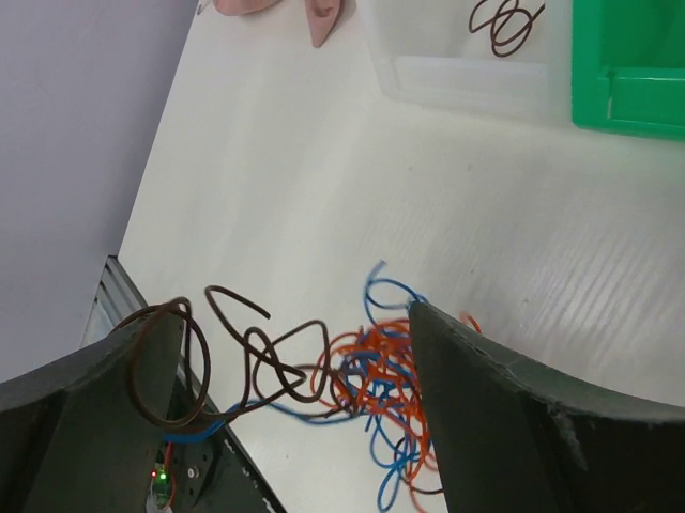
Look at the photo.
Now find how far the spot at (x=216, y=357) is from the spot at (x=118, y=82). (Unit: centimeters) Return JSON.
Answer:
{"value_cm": 41.2}
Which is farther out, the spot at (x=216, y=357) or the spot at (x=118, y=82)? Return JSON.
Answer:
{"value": "spot at (x=118, y=82)"}
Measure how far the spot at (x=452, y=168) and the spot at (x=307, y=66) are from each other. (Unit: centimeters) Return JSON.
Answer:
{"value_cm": 18.7}
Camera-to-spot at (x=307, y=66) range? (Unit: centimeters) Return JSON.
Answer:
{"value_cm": 40.6}
